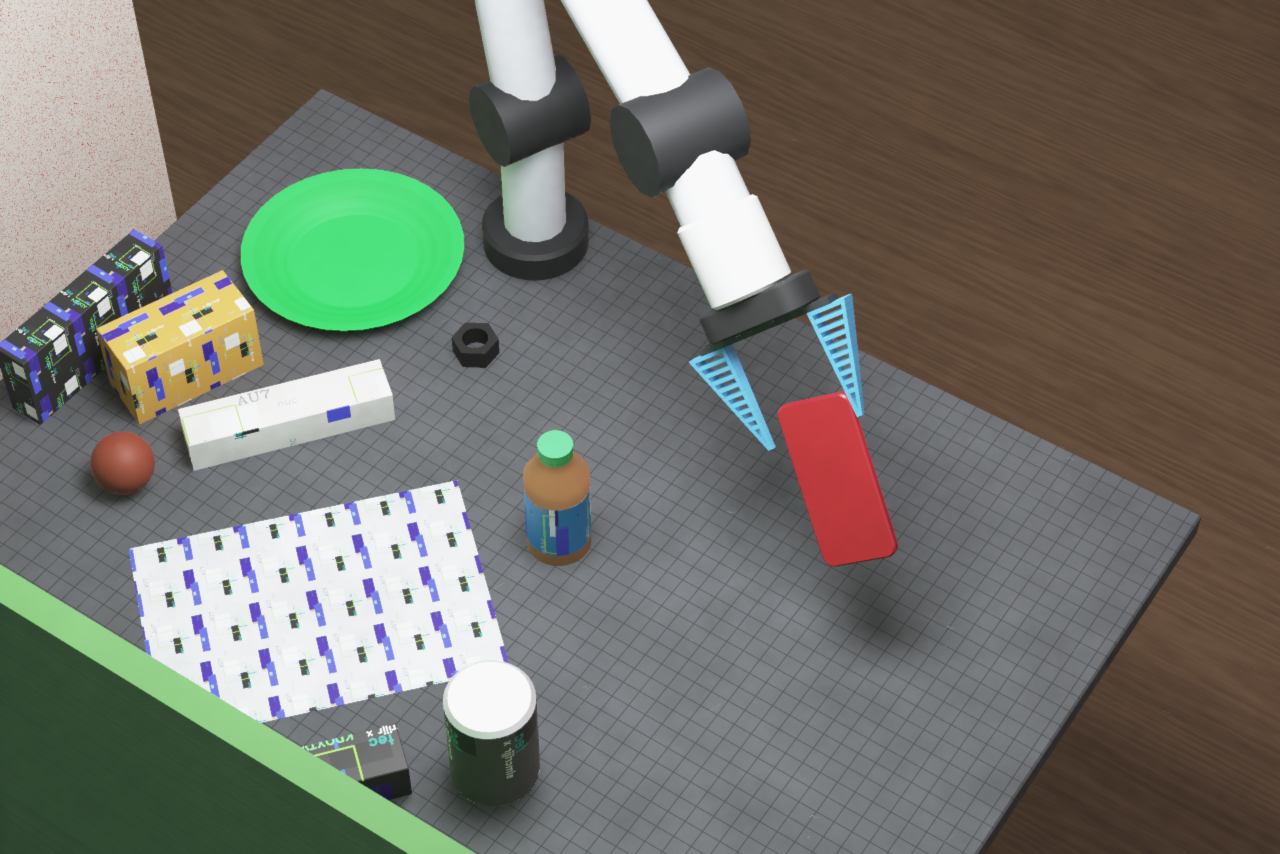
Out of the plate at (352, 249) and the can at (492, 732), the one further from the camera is the plate.
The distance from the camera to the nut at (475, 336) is 234 centimetres.
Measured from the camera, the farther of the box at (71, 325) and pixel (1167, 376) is pixel (1167, 376).
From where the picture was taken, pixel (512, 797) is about 202 centimetres away.
